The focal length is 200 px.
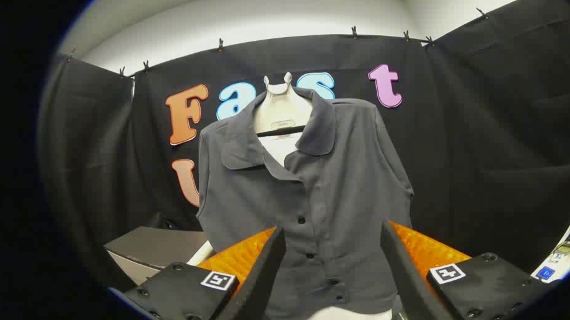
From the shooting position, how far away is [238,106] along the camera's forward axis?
1.08 metres

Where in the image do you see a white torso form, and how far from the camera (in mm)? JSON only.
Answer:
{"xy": [282, 107], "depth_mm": 454}

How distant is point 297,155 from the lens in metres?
0.42

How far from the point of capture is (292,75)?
1.05 m

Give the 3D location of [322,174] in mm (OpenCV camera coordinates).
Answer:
(77, 36, 413)

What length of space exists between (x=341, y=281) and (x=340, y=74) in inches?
44.61

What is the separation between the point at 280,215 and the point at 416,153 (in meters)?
1.01

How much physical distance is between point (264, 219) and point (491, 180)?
125.0 centimetres

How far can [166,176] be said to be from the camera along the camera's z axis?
1165mm

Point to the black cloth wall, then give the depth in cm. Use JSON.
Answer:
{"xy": [486, 150], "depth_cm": 70.1}

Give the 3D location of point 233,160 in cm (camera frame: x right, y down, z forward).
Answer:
(-11.3, 0.3, 42.9)

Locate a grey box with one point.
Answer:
(155, 252)

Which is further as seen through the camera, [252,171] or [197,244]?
[197,244]

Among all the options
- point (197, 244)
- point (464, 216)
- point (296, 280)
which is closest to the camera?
point (296, 280)

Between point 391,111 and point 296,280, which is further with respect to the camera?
point 391,111

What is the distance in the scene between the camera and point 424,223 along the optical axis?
1041 mm

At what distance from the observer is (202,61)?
1.06m

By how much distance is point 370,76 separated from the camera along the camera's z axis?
100.5 centimetres

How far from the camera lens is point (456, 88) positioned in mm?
815

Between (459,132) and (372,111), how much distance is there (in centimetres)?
97.2

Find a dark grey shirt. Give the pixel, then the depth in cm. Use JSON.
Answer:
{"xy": [306, 206], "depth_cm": 40.9}
